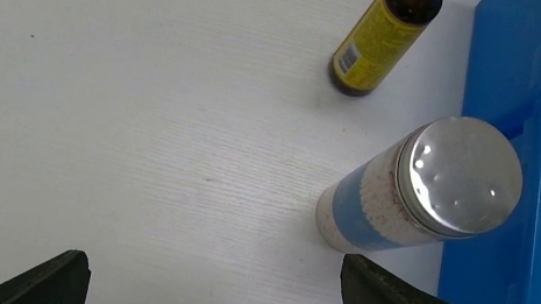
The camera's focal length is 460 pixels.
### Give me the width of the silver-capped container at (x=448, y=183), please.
around 5.5 centimetres

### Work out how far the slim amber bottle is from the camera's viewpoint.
around 26.3 centimetres

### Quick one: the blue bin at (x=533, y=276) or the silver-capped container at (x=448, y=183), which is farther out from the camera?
the blue bin

